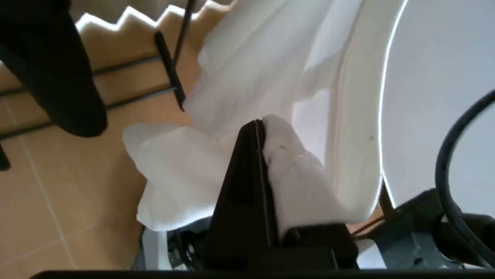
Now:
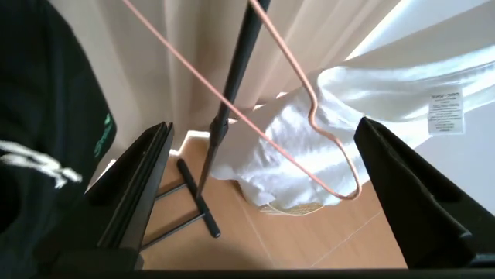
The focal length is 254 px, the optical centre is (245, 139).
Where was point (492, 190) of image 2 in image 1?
[425, 108]
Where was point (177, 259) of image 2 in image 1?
[146, 122]
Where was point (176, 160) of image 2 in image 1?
[154, 31]
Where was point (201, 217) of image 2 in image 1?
[172, 90]
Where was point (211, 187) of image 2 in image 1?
[185, 66]
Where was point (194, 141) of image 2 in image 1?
[174, 17]
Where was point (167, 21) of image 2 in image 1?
out of view
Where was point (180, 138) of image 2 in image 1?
[160, 7]
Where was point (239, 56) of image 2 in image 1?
out of view
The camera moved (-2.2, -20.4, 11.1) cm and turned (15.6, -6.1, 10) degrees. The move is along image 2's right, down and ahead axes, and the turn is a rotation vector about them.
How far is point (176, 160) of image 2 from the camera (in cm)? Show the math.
In image 1: (154, 31)
Lens distortion: small
Corrected for the turn = (154, 31) rotated by (-15.6, 6.1, -10) degrees = (178, 121)
Shift in y = 121 - 160 = -39 px
Pixels from centre = 121 - 139 = -18 px
Depth = (focal length * move down - pixels from centre * move ahead) / shift = (254 * (-20.4) - (-18) * 11.1) / (-39) = (-5181.6 - (-199.8)) / (-39) = -4981.8 / (-39) = 127.7 cm
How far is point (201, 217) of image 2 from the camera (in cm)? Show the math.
In image 1: (172, 90)
Lens distortion: small
Corrected for the turn = (172, 90) rotated by (-15.6, 6.1, -10) degrees = (200, 170)
Shift in y = 170 - 217 = -47 px
Pixels from centre = 170 - 139 = 31 px
Depth = (focal length * move down - pixels from centre * move ahead) / shift = (254 * (-20.4) - 31 * 11.1) / (-47) = (-5181.6 - 344.1) / (-47) = -5525.7 / (-47) = 117.6 cm
